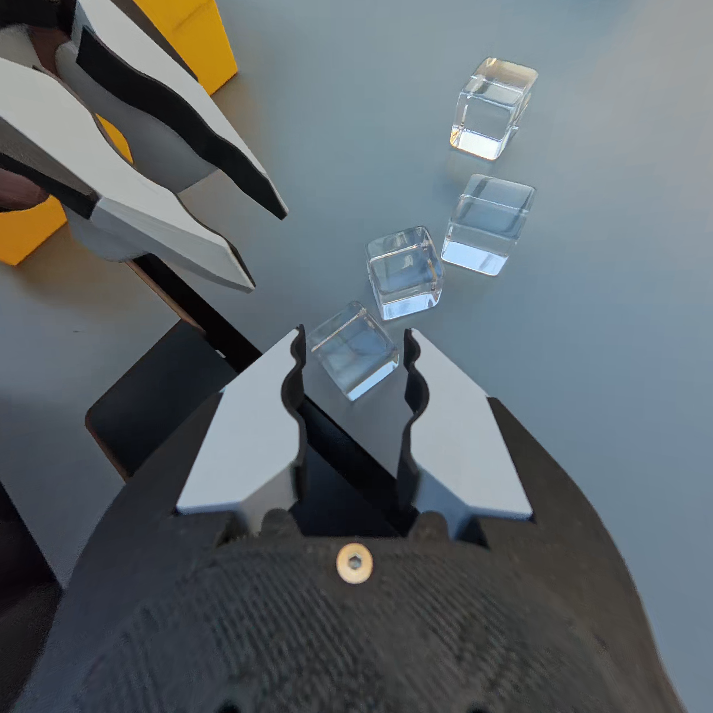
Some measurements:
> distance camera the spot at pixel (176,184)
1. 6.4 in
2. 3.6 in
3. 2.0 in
1
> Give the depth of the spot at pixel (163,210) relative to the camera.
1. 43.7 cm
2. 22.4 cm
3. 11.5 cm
3
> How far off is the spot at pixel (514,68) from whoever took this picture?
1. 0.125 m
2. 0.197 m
2
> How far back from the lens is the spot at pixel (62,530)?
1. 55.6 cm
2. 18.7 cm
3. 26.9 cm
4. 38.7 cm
2
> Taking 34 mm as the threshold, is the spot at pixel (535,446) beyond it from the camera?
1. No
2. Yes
2
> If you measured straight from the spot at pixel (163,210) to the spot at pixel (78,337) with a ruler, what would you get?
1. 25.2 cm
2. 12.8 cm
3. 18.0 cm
3
